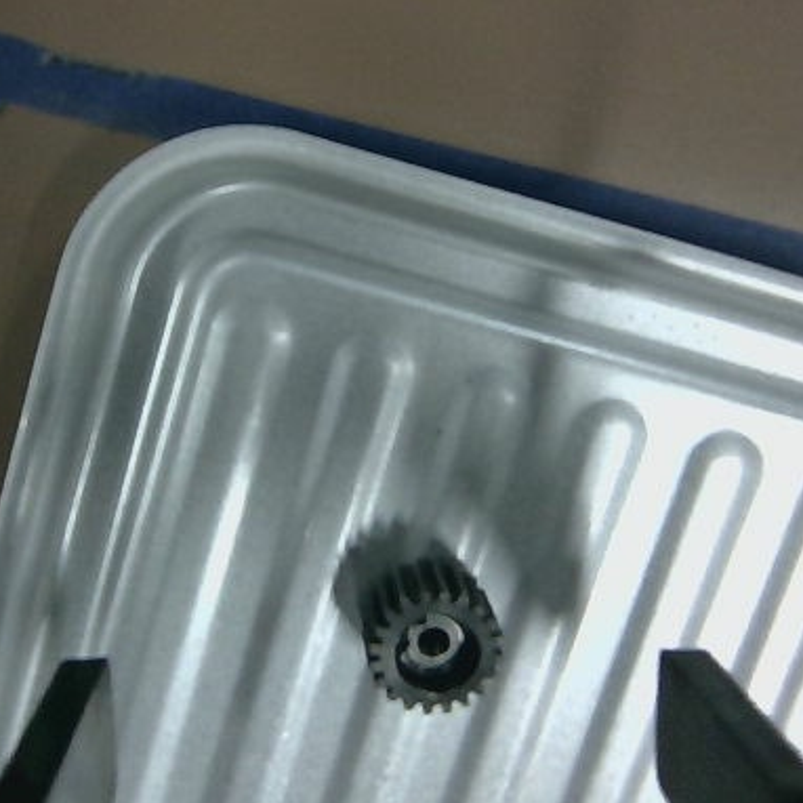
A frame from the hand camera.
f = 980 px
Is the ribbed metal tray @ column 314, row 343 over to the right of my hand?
No.
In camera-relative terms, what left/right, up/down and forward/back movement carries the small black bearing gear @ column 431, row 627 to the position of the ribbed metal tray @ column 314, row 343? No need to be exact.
18 mm to the left, then 44 mm up, then 2 mm forward.
